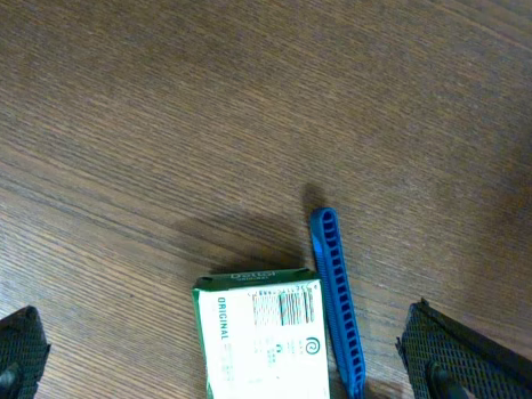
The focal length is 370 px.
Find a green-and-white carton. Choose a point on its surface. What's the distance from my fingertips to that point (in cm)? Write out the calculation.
Where the fingertips would meet: at (223, 325), depth ~ 9.5 cm
Green-and-white carton: at (260, 318), depth ~ 15.4 cm
Forward = object depth - fingertip depth = 15.4 - 9.5 = 5.9 cm
Right of the fingertips ~ 1.5 cm
Down from the fingertips ~ 1.8 cm
Straight-line distance = sqrt(forward**2 + right**2 + down**2) = sqrt(5.9**2 + 1.5**2 + 1.8**2) = 6.3 cm
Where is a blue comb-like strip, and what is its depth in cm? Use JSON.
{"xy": [323, 218], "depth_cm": 17.5}
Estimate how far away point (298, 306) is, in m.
0.155
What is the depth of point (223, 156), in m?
0.181
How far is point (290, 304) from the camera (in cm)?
15.5
